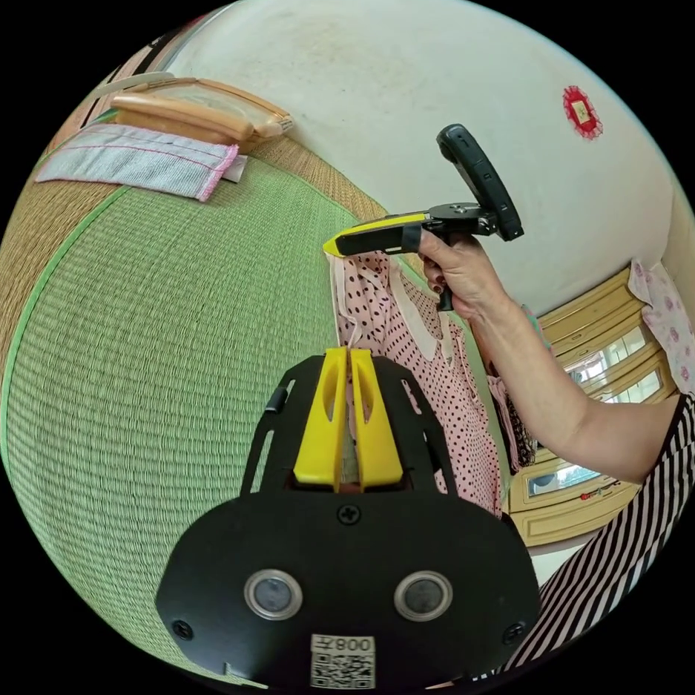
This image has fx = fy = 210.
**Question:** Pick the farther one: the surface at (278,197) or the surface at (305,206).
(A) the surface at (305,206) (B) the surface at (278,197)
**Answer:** (A) the surface at (305,206)

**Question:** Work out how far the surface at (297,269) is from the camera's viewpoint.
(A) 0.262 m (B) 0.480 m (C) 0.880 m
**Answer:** (A) 0.262 m

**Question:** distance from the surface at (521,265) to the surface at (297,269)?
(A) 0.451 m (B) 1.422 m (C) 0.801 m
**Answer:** (B) 1.422 m

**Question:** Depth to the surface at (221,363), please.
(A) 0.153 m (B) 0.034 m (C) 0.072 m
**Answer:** (A) 0.153 m

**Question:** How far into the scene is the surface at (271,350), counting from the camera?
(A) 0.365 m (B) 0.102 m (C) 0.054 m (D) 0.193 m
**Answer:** (D) 0.193 m

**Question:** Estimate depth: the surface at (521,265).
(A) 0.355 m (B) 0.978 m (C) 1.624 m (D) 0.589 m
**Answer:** (B) 0.978 m

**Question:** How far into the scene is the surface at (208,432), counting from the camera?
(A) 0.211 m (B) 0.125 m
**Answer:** (B) 0.125 m

